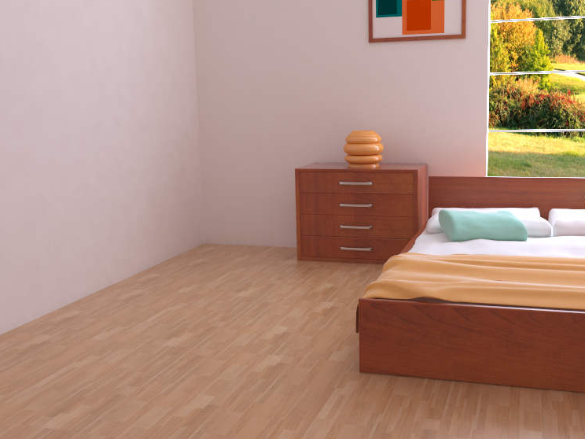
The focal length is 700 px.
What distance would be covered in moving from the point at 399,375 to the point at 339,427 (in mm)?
489

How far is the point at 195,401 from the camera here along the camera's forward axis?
2.52 metres

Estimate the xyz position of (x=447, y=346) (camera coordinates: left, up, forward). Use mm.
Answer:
(-583, -476, 2598)

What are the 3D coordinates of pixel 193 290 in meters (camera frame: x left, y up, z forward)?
(0.56, -0.41, 4.01)

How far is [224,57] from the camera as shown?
16.6 feet

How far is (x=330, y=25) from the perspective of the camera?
4.77m

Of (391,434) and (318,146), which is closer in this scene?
(391,434)

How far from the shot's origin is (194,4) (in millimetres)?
5064

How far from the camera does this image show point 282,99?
196 inches

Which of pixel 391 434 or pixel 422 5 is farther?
pixel 422 5

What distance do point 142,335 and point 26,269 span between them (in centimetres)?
72

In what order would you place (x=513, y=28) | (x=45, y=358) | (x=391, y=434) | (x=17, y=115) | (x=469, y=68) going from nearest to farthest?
(x=391, y=434), (x=45, y=358), (x=17, y=115), (x=469, y=68), (x=513, y=28)

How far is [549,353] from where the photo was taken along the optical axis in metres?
2.48

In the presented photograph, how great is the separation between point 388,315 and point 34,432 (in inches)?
51.1

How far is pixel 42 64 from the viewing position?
3554 mm

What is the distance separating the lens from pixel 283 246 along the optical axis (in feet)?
16.9

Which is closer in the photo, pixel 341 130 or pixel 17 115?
pixel 17 115

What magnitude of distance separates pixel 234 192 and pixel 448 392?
9.80 feet

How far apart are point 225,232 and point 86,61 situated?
1.81 metres

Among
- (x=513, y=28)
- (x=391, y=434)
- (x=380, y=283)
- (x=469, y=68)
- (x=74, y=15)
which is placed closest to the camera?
(x=391, y=434)

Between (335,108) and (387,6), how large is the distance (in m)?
0.76

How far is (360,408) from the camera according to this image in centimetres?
241

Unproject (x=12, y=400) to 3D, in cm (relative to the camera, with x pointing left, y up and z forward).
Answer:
(101, -66, 258)
